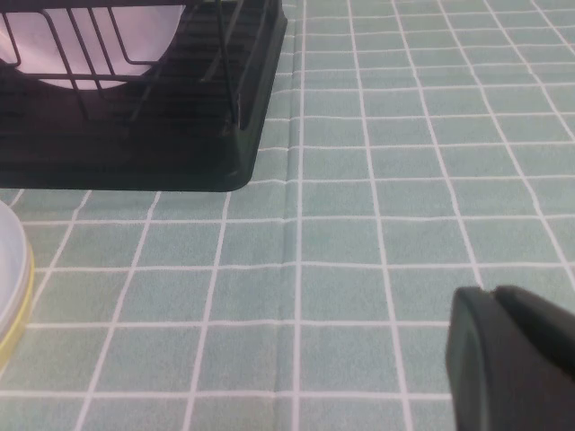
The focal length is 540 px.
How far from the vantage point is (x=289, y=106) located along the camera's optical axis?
438 millimetres

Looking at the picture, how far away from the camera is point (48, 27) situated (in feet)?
1.26

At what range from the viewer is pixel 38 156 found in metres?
0.36

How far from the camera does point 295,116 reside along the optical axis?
42.6 centimetres

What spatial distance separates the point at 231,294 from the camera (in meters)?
0.29

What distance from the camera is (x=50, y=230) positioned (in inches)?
13.41

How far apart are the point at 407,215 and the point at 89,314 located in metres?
0.19

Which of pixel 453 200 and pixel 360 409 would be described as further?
pixel 453 200

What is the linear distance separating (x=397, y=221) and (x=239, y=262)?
0.10 meters

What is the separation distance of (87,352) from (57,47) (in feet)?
0.76

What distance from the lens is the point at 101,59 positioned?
0.40 meters

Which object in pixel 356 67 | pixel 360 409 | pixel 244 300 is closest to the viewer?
pixel 360 409

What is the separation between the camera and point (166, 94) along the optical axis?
0.41 metres

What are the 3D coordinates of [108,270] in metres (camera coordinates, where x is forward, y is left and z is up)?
(0.311, 0.098, -0.028)

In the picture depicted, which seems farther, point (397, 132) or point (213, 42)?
point (213, 42)

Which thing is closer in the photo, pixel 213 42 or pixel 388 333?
pixel 388 333

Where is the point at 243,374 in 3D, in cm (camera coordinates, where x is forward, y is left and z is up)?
(25.1, 1.7, -7.1)

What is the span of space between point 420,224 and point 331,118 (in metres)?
0.13

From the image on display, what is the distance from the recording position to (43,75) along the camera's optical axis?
0.39m

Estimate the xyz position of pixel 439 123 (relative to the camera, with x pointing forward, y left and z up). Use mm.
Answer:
(408, -119, 74)

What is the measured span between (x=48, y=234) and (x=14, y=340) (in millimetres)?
85

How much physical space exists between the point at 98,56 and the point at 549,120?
0.33 metres

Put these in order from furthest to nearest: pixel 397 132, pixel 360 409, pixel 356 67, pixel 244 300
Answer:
pixel 356 67
pixel 397 132
pixel 244 300
pixel 360 409
